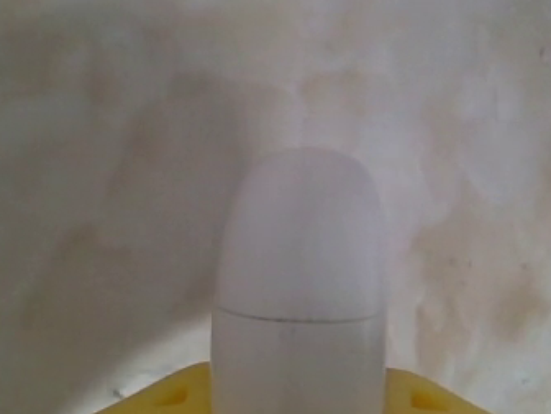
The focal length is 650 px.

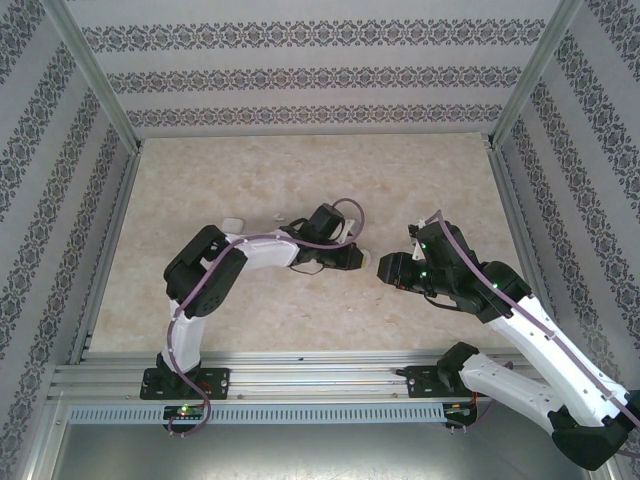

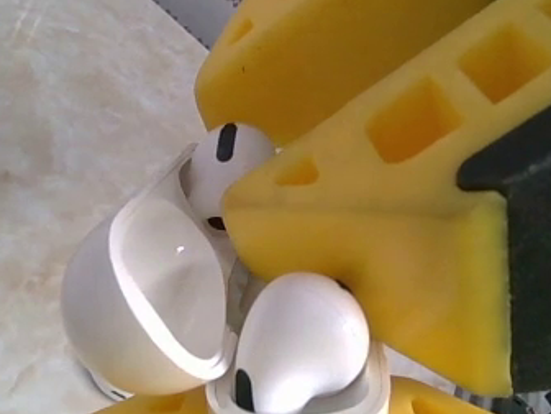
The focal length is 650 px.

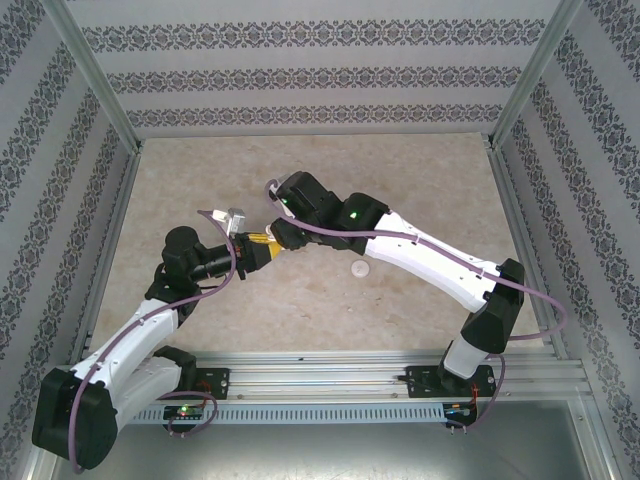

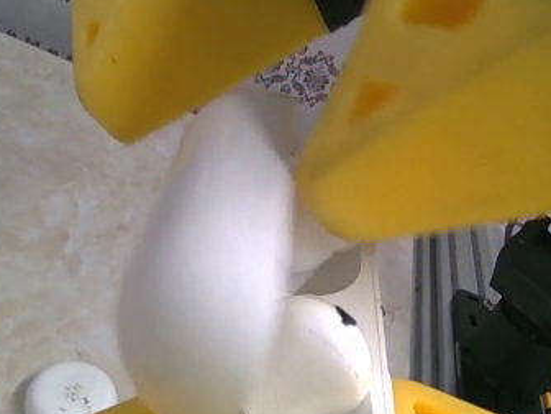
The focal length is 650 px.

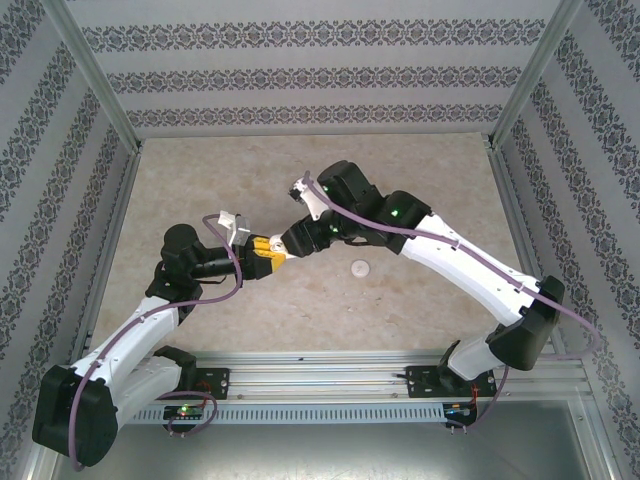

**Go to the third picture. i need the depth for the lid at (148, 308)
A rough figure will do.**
7 centimeters

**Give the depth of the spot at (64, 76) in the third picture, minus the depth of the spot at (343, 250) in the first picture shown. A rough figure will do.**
49 centimeters

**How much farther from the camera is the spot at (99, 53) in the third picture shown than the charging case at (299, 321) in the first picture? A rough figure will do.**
55 centimeters

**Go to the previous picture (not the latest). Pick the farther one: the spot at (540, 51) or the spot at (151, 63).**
the spot at (151, 63)

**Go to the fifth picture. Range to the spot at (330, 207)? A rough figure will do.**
8 centimeters

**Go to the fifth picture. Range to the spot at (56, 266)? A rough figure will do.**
47 centimeters

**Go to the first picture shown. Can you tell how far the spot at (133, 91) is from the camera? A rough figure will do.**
11 centimeters

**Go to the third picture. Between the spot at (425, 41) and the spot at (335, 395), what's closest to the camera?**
the spot at (335, 395)

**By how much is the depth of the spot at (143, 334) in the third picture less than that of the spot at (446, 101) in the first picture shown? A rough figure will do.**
10 centimeters

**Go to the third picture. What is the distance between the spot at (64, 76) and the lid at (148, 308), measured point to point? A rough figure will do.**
53 centimeters

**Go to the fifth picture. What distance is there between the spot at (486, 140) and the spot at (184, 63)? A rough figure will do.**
7 centimeters

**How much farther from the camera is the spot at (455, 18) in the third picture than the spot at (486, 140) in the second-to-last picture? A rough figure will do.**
4 centimeters

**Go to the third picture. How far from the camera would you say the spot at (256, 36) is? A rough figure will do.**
11 centimeters

